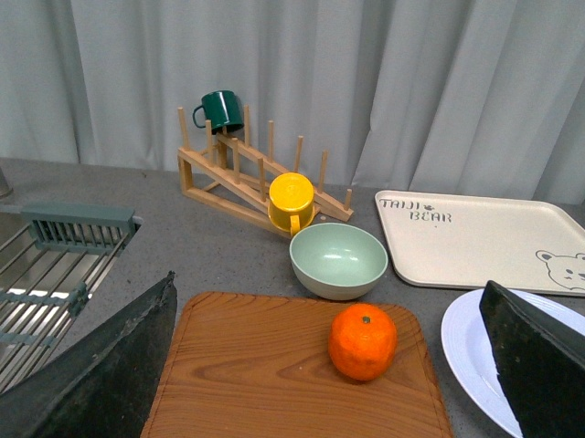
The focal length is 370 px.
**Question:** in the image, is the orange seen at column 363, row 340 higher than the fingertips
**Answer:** No.

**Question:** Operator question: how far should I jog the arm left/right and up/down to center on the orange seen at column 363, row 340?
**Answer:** Right 6.1 cm, down 21.6 cm.

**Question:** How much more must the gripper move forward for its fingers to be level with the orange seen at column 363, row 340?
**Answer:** About 17.8 cm.

